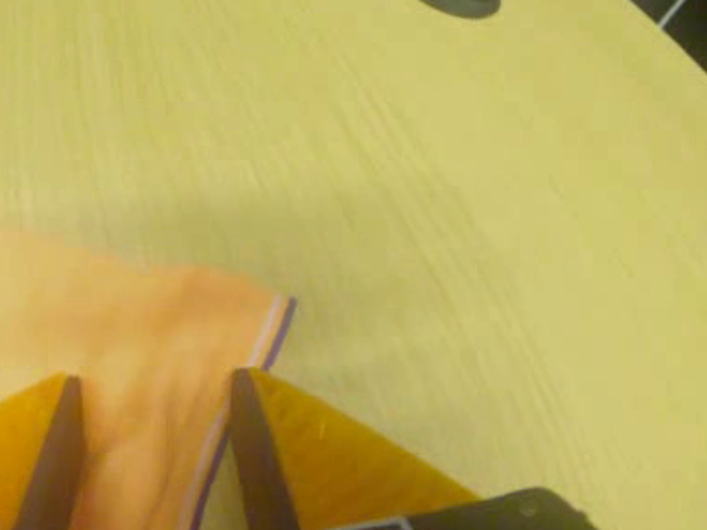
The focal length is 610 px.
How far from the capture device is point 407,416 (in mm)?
152

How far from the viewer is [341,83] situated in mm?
204

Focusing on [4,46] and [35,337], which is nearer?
[35,337]

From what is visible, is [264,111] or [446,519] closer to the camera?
[446,519]

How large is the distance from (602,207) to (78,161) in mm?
182

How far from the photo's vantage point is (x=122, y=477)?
0.125 meters

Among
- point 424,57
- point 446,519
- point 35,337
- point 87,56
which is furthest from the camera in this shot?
point 424,57

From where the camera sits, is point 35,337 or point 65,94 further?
point 65,94

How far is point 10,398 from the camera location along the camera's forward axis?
116 millimetres

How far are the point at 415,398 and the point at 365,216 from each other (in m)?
0.063

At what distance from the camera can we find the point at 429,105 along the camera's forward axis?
209mm

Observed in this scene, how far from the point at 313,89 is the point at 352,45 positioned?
3.4 centimetres

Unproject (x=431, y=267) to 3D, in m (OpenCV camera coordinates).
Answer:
(0.023, 0.002, 0.175)

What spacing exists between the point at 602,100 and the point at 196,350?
0.661 ft

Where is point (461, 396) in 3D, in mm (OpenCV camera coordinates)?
(31, 41, 158)

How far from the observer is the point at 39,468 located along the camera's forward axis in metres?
0.095

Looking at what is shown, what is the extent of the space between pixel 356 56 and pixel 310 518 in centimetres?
18.3

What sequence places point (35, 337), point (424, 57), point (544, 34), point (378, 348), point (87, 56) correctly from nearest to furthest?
1. point (35, 337)
2. point (378, 348)
3. point (87, 56)
4. point (424, 57)
5. point (544, 34)

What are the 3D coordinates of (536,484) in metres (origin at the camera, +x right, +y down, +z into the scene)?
(0.056, 0.071, 0.151)

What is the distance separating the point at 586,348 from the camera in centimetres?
17.5

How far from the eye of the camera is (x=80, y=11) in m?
0.194

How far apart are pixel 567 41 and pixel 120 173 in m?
0.215

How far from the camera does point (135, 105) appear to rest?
0.178 meters
